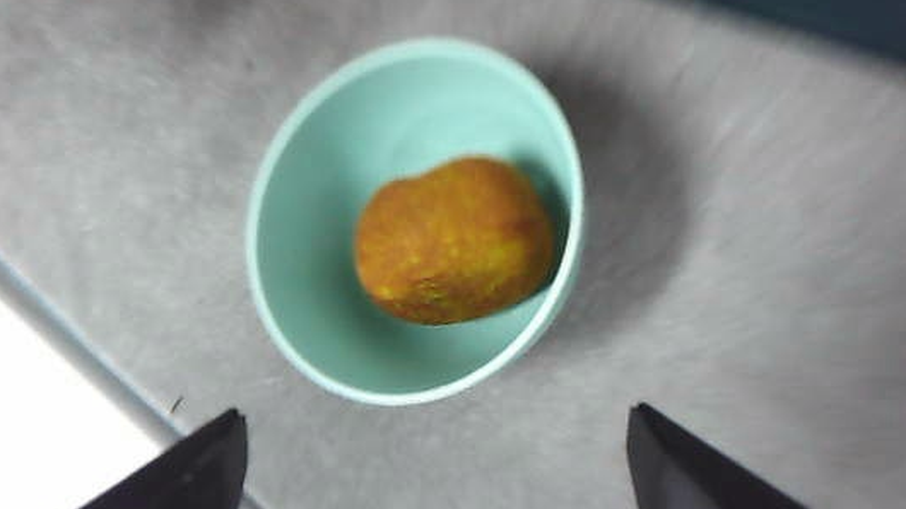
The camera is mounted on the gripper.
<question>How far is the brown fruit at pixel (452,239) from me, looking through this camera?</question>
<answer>about 24.8 cm</answer>
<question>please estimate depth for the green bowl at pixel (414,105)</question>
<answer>about 27.9 cm</answer>
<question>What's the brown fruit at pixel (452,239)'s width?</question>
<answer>about 6.6 cm</answer>
